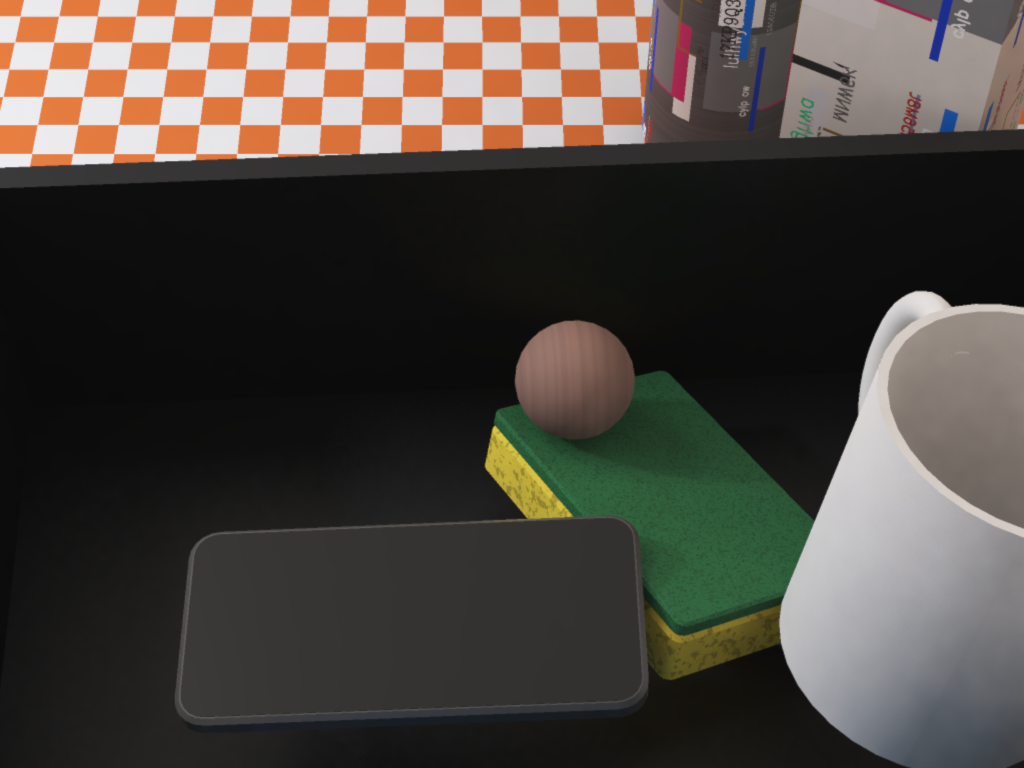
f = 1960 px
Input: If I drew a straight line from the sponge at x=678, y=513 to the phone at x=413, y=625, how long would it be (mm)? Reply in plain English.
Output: Roughly 99 mm.
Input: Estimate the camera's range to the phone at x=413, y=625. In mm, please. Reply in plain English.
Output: Around 598 mm.
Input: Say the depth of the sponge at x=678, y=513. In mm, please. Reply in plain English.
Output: It's 639 mm away.
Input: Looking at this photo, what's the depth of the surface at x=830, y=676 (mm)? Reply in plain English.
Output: It's about 575 mm away.
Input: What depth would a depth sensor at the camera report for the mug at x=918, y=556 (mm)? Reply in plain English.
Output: Around 526 mm.
